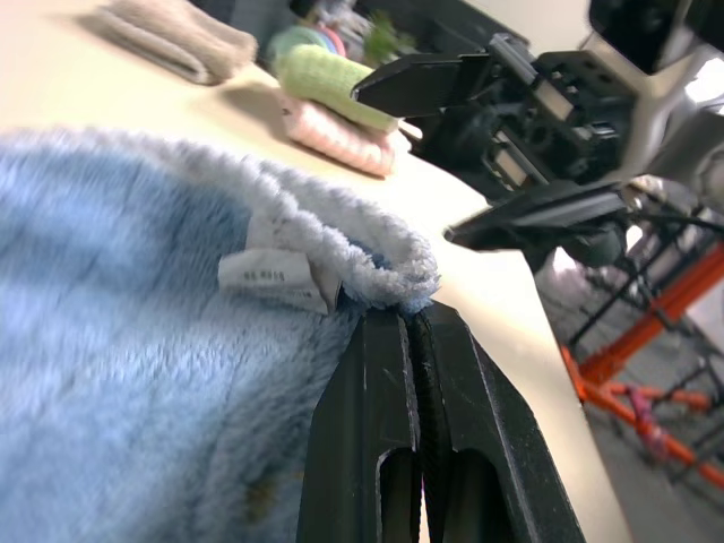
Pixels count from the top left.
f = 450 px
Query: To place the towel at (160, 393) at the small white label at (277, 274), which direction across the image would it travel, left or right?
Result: Right
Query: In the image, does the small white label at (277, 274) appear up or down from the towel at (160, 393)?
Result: Up
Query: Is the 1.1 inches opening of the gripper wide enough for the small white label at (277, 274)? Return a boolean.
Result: True
